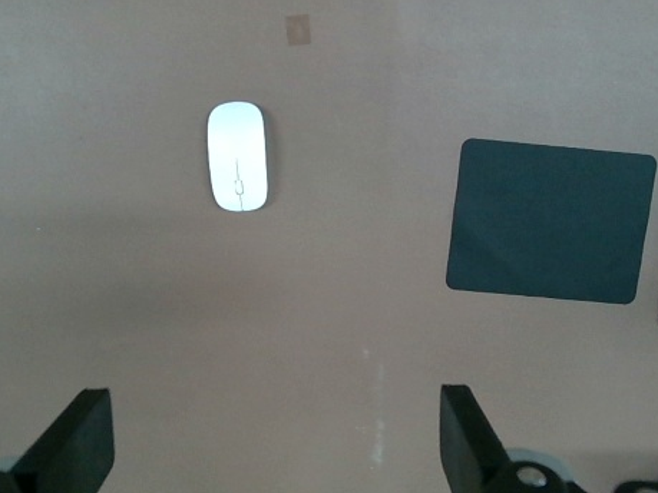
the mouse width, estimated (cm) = 5.9
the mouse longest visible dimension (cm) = 11.2
